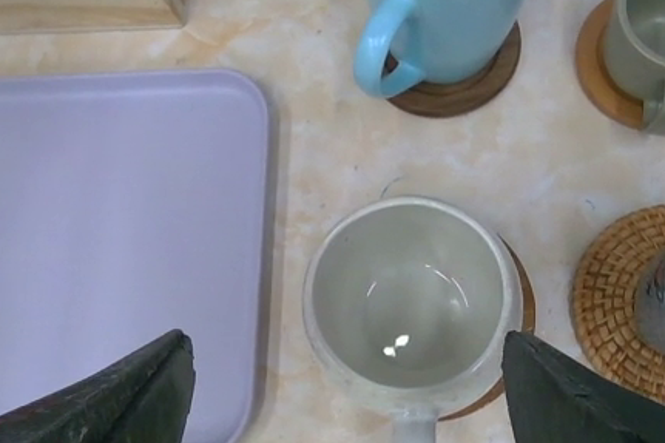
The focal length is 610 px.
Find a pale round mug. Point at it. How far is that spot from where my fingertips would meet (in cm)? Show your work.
Where the fingertips would meet: pixel (350, 345), depth ≈ 14.9 cm
Pale round mug: pixel (412, 287), depth ≈ 30.5 cm
Forward = object depth - fingertip depth = 30.5 - 14.9 = 15.6 cm
Right of the fingertips ≈ 2.7 cm
Down from the fingertips ≈ -0.8 cm
Distance = sqrt(forward^2 + right^2 + down^2) = sqrt(15.6^2 + 2.7^2 + (-0.8)^2) = 15.9 cm
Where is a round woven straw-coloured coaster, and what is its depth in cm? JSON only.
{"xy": [614, 261], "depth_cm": 30.9}
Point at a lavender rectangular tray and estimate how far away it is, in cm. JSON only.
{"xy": [62, 219], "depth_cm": 35.4}
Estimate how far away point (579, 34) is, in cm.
34.0
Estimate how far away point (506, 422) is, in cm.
30.4
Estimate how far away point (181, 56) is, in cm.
37.1
